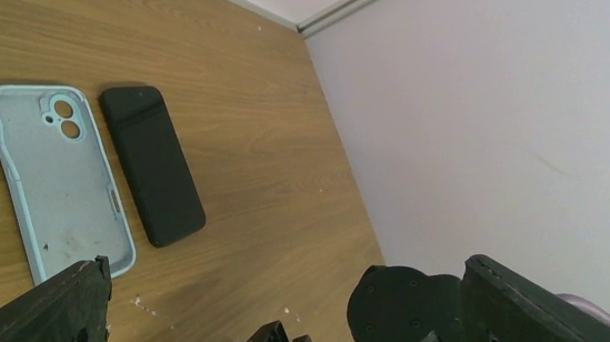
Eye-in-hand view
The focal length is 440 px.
The z-distance from the camera to the black phone is 397 millimetres.
The actual length of the black phone is close to 146 millimetres.
In the real scene, the case located at (70, 212) and the black phone located at (139, 121) are separated by 111 millimetres, point to point.
The camera sees the case located at (70, 212) at a depth of 312 millimetres.
